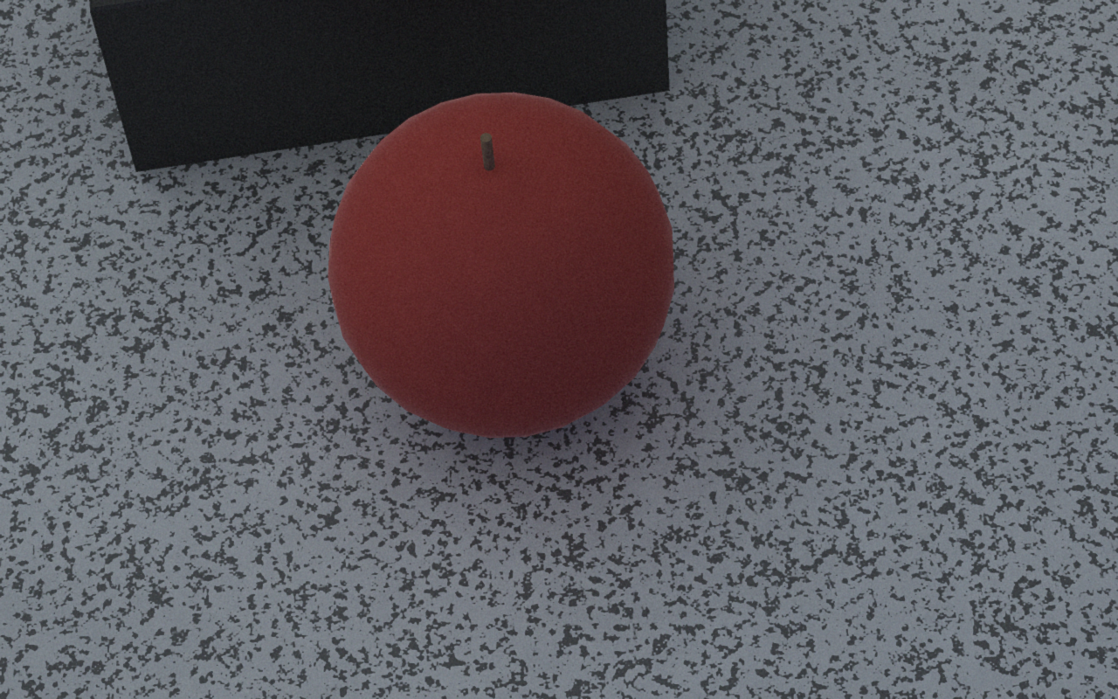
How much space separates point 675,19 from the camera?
75.7cm

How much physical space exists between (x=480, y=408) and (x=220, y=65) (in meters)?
0.123

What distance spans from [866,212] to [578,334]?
11.2 cm

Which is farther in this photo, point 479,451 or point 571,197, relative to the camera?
point 479,451

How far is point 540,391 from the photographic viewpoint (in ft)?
2.108

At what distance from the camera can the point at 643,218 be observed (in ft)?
2.123

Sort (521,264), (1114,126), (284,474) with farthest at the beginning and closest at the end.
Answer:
1. (1114,126)
2. (284,474)
3. (521,264)

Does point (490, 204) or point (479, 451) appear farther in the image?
point (479, 451)

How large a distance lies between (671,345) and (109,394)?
137mm

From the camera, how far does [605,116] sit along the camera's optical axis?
74.0 cm

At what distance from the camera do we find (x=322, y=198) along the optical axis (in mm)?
730

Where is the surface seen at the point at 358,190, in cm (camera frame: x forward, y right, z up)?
(65.2, -4.5, 3.6)

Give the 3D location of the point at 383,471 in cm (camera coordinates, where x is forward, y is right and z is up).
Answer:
(68.2, -4.2, -2.9)

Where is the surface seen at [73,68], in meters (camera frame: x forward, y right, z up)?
(0.759, -0.128, 0.074)

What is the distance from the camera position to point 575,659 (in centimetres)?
65.1

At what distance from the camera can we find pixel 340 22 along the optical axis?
0.703m

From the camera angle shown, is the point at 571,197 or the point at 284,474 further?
the point at 284,474

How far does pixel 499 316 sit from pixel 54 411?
12.9 centimetres

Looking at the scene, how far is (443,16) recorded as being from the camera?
0.706m

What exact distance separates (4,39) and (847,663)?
287mm

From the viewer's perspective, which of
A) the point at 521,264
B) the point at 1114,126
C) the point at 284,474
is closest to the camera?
the point at 521,264

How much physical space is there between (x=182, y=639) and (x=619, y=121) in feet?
0.587

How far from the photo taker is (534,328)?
0.633 m
